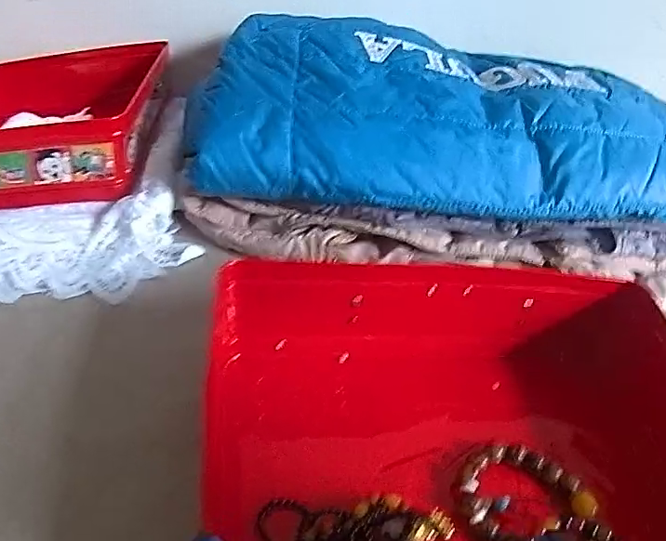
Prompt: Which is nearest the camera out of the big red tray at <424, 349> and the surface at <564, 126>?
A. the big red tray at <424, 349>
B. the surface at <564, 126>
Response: A

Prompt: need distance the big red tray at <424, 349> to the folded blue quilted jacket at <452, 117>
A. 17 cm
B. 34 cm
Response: A

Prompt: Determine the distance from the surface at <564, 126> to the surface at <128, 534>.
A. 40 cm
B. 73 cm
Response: A

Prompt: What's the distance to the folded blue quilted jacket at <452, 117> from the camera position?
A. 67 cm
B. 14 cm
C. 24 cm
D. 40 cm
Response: D

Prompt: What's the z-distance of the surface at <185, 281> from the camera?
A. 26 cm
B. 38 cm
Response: B

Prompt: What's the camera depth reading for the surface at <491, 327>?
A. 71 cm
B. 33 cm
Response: B

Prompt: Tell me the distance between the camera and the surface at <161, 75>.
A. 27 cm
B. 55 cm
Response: B

